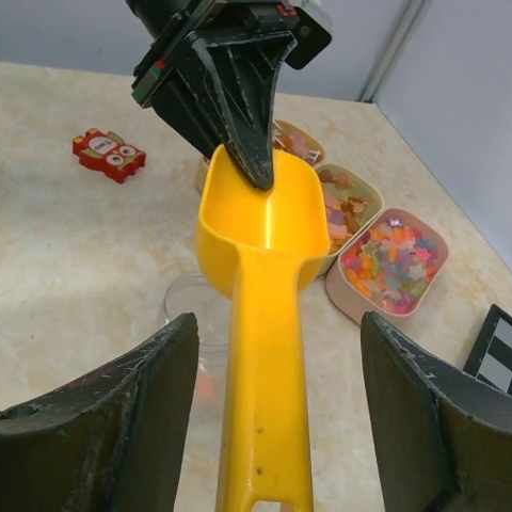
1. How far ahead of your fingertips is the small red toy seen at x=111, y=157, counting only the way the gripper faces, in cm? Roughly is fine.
Around 34cm to go.
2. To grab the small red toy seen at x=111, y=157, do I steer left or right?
I'd say left.
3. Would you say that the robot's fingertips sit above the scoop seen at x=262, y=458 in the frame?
Yes.
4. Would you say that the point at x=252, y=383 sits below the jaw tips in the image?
Yes.
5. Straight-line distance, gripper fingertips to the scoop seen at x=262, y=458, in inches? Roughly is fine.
2in from the fingertips.
